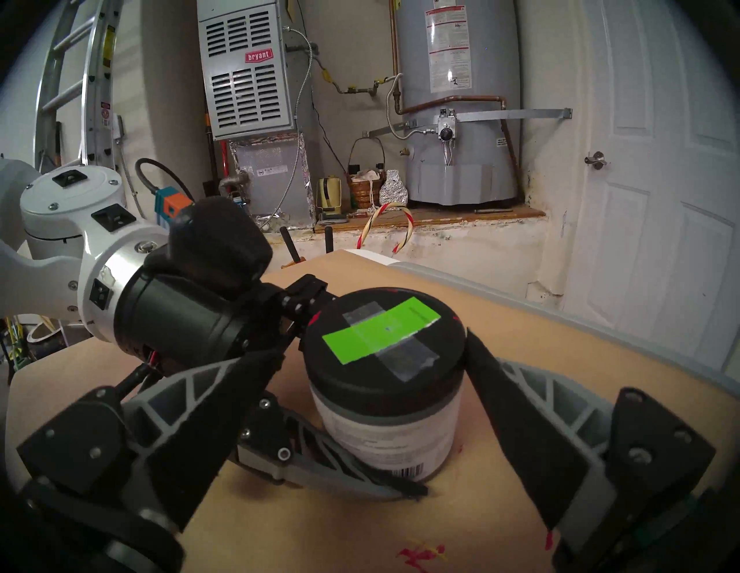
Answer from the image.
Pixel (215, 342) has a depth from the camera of 4.4in.
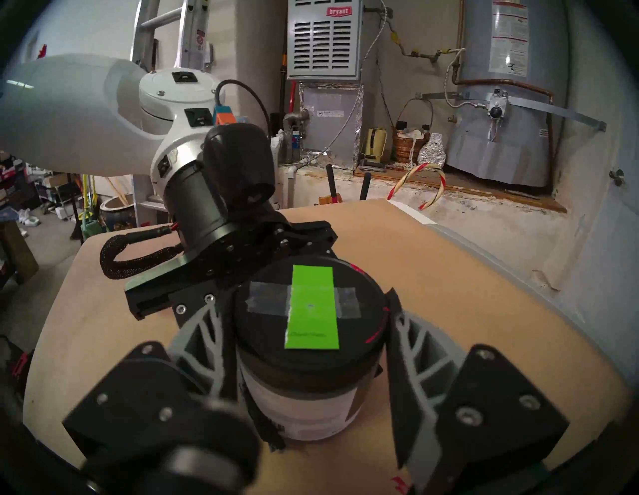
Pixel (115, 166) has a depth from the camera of 6.9in.
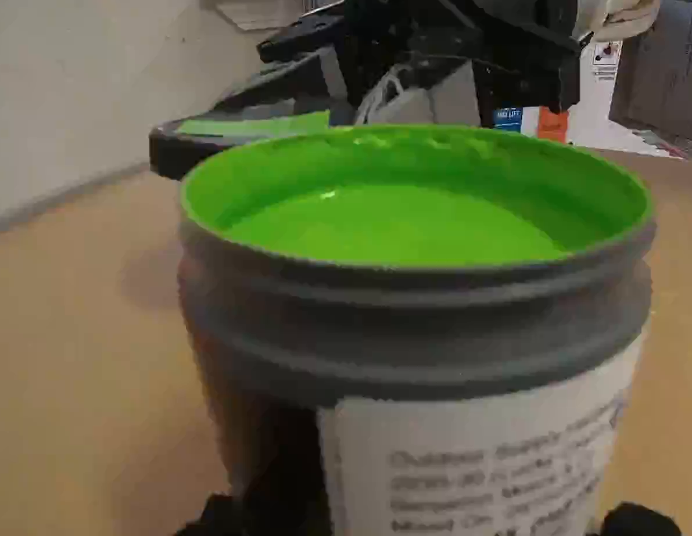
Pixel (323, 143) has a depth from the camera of 4.2in.
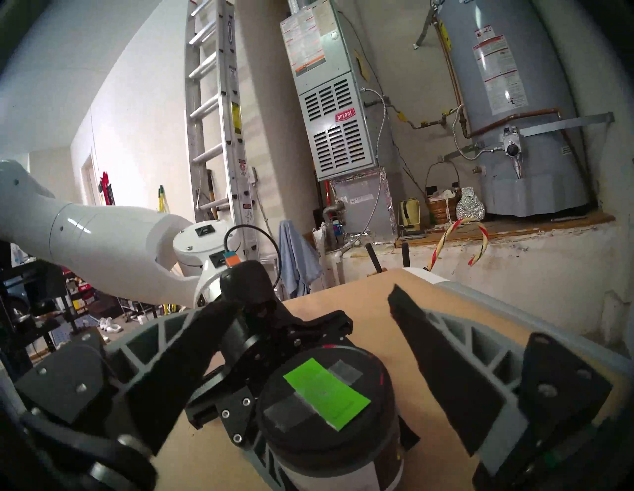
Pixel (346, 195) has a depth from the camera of 60.4in.
